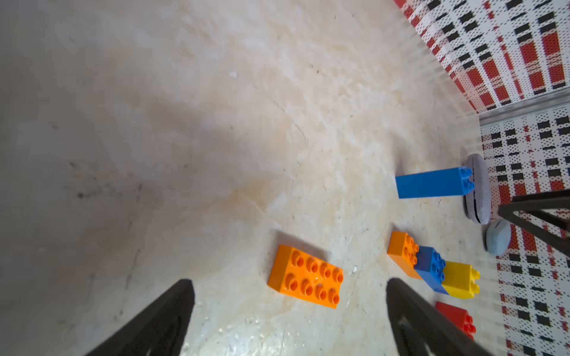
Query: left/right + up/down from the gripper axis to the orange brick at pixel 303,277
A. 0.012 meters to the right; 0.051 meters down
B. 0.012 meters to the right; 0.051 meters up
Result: A
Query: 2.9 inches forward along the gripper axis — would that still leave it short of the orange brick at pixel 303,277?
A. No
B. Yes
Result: A
